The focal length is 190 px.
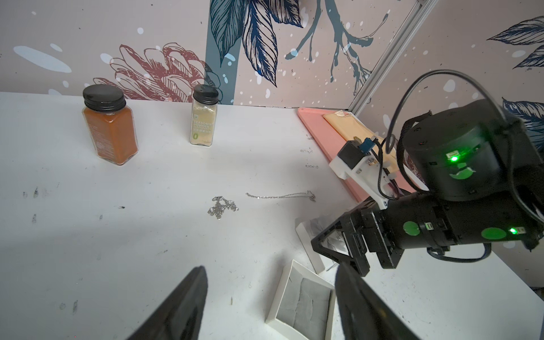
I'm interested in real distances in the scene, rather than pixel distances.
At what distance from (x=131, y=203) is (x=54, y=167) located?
0.388ft

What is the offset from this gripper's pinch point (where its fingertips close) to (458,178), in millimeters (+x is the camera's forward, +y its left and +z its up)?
(67, -160, 41)

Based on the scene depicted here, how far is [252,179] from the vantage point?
386 mm

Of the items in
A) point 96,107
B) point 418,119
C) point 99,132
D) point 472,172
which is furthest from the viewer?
point 99,132

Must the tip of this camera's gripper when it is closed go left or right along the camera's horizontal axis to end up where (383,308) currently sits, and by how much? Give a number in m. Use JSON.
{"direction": "right", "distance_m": 0.039}

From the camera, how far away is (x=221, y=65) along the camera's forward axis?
1.609 feet

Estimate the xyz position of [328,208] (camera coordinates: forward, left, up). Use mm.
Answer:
(404, -121, -83)

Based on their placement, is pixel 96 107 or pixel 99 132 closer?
pixel 96 107

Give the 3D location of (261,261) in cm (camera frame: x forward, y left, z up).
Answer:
(28.6, 1.5, -13.4)

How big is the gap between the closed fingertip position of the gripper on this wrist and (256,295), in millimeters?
196

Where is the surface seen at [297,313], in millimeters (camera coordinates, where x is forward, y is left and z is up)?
(244, -35, -176)

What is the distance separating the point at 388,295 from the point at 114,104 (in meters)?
0.495

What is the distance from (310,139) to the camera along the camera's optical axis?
563 millimetres

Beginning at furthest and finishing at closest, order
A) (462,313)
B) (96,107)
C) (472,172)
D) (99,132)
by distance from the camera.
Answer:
1. (462,313)
2. (99,132)
3. (96,107)
4. (472,172)

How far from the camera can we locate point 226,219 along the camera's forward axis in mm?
310

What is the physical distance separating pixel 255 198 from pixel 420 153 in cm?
25.7

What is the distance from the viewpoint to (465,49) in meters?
0.557

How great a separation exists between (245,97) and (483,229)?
553mm

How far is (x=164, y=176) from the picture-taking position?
322mm

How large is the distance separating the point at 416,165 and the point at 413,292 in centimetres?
28.6

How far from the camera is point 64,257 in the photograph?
215 mm

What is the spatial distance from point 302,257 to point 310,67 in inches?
21.62

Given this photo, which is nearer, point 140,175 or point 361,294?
point 361,294

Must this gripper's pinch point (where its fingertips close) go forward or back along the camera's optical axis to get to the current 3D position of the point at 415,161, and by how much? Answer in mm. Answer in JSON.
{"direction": "forward", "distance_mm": 87}

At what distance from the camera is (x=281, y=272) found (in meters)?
0.287

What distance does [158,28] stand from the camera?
1.259 feet

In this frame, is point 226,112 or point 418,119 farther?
point 226,112
